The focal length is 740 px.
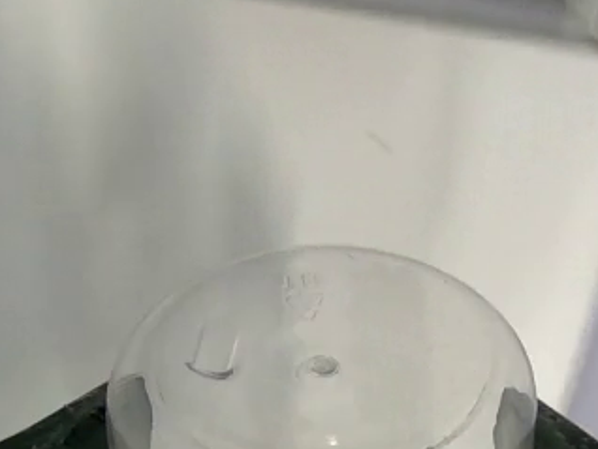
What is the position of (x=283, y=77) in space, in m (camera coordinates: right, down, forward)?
(-0.004, -0.041, 0.218)

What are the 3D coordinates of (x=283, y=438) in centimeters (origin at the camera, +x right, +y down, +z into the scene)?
(-0.3, 3.4, 11.5)

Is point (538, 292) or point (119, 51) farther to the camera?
point (538, 292)

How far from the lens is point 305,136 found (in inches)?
8.96

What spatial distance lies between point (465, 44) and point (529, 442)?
16.5 cm

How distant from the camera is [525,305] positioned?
312mm

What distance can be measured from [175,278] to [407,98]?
0.094 meters

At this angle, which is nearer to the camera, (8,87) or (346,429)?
(346,429)

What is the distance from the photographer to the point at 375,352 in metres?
0.130

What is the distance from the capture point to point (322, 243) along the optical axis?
243 mm

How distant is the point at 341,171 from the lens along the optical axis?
0.784 ft

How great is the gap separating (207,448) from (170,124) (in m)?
0.110

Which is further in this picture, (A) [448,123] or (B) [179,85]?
(A) [448,123]

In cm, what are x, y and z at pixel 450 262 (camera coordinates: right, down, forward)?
(5.7, 1.4, 27.7)

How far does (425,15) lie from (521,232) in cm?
9.6

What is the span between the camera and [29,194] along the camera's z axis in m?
0.189

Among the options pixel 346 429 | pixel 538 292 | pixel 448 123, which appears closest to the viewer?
pixel 346 429

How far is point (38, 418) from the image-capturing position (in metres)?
0.207

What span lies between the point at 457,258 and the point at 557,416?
0.529 feet

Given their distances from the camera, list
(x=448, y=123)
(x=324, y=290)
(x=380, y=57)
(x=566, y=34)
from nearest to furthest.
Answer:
(x=324, y=290)
(x=380, y=57)
(x=448, y=123)
(x=566, y=34)

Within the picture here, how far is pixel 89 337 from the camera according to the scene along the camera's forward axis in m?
0.207

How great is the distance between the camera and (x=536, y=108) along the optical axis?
277mm
